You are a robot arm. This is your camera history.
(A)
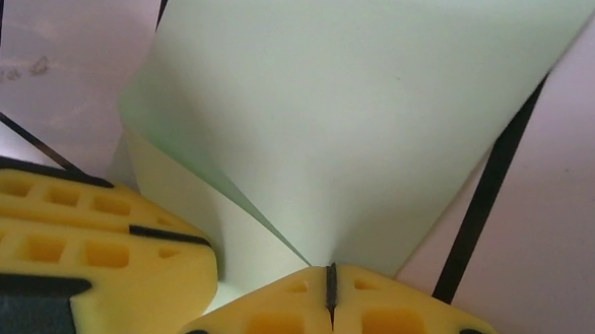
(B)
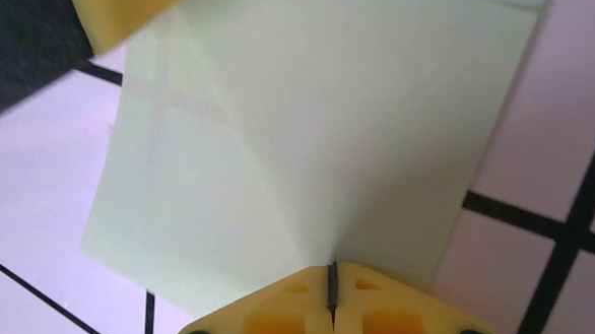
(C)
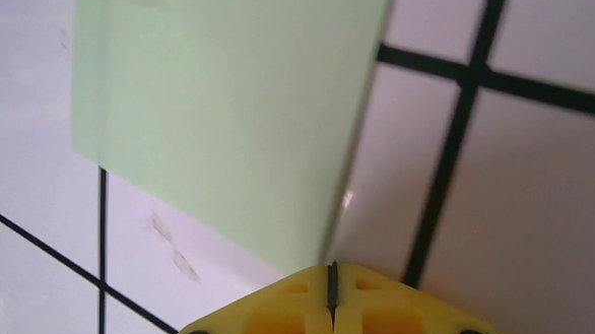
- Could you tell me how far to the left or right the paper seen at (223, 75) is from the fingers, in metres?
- Left by 0.027 m
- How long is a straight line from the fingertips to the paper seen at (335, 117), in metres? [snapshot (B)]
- Approx. 0.040 m
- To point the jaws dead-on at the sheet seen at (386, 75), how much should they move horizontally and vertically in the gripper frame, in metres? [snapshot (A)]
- Right by 0.011 m; up by 0.047 m
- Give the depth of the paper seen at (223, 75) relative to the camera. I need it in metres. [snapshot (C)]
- Approx. 0.098 m
